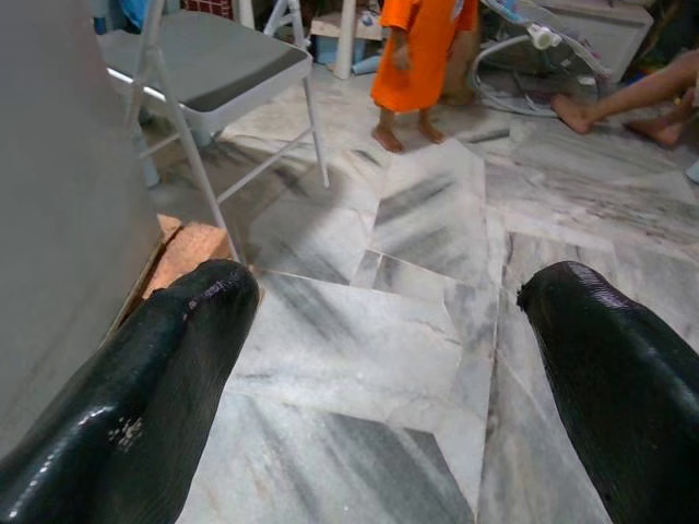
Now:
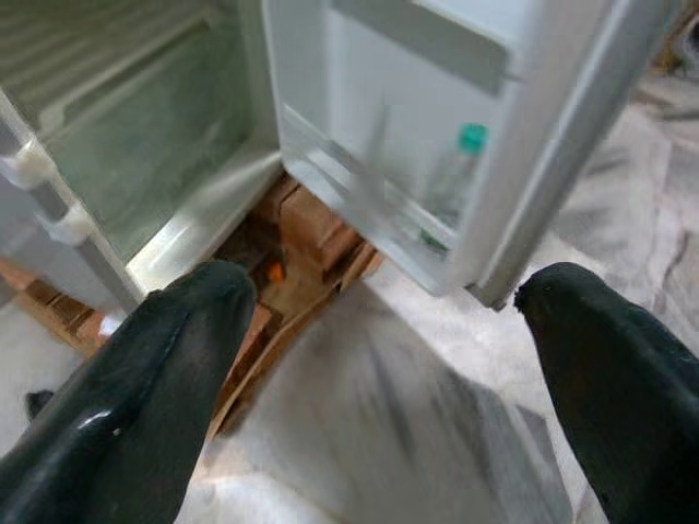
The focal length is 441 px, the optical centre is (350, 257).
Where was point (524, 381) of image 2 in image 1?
[409, 404]
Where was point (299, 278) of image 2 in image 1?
hidden
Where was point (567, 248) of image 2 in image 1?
[420, 269]
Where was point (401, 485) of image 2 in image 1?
out of view
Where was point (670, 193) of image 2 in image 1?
[491, 203]
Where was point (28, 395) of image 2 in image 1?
out of view
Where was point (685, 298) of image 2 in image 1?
hidden
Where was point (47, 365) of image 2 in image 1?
out of view
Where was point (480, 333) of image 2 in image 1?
[360, 370]
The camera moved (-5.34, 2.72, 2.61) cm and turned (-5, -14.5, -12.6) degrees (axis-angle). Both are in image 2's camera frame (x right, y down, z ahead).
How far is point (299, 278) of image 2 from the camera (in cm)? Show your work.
Match in image 1: hidden, so can't triangulate
Depth ≈ 93.3 cm
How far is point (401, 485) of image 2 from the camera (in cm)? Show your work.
Match in image 1: out of view, so can't triangulate
Depth ≈ 74.2 cm
